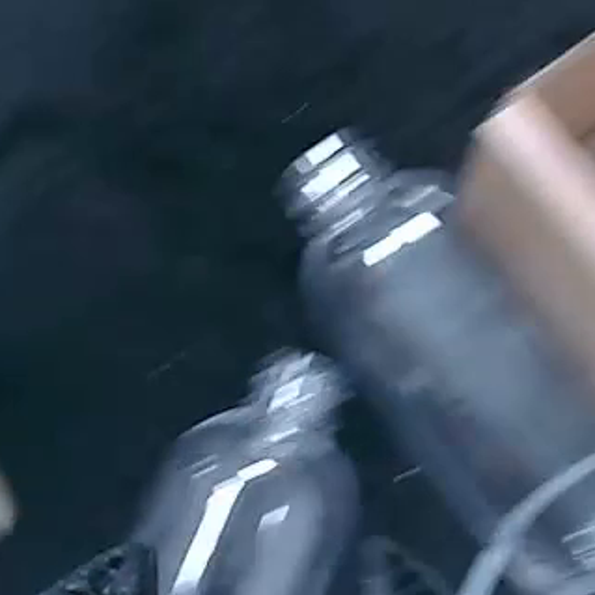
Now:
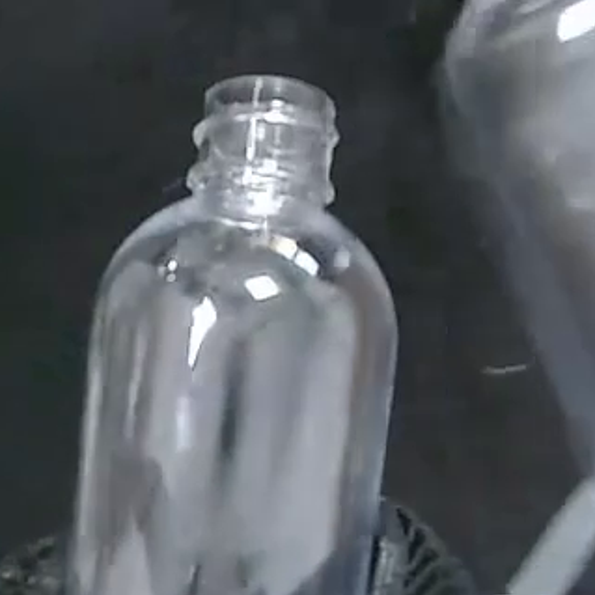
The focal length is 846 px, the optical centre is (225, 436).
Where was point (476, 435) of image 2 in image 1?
[391, 524]
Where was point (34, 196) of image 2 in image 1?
[53, 404]
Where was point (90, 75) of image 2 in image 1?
[80, 314]
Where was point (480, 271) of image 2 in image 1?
[373, 406]
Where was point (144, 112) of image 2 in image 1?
[120, 334]
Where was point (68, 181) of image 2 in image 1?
[74, 390]
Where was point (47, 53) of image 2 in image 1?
[48, 304]
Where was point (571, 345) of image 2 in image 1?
[449, 449]
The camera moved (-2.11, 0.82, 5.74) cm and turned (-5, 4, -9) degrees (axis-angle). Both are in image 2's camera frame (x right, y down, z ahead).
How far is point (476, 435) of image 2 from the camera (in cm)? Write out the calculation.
Same point in image 1: (391, 524)
Lens distortion: small
With the camera's turn undone = (391, 524) rotated by (5, -4, 9) degrees = (320, 469)
Disparity in x = 320 - 476 = -156 px
Pixels from centre = 320 - 225 = 95 px
Depth = (focal length * move right - pixels from centre * move ahead) / disparity = (846 * (-2.11) - 95 * 5.74) / (-156) = (-1785.06 - 545.3) / (-156) = -2330.36 / (-156) = 14.9 cm
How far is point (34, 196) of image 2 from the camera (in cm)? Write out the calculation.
Same point in image 1: (53, 404)
Lens distortion: small
With the camera's turn undone = (53, 404) rotated by (5, -4, 9) degrees = (2, 297)
Disparity in y = 297 - 196 = 101 px
Pixels from centre = 297 - 436 = -139 px
Depth = (focal length * move down - pixels from centre * move ahead) / disparity = (846 * 0.82 - (-139) * 5.74) / 101 = (693.72 - (-797.86)) / 101 = 1491.58 / 101 = 14.8 cm
